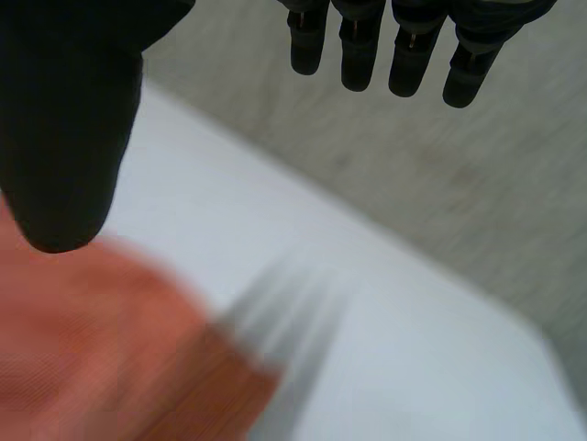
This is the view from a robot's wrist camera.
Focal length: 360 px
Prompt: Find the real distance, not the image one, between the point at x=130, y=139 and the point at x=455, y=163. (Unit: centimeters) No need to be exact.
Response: About 50 cm.

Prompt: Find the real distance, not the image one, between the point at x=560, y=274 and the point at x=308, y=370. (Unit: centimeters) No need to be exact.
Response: About 50 cm.

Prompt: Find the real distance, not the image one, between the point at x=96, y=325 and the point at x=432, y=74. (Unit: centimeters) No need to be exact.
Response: About 55 cm.

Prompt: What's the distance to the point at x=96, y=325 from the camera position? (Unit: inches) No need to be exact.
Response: I'd say 10 in.

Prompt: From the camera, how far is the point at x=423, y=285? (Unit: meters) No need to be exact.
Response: 0.54 m or so.

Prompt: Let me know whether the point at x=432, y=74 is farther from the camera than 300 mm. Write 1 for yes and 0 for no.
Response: 1

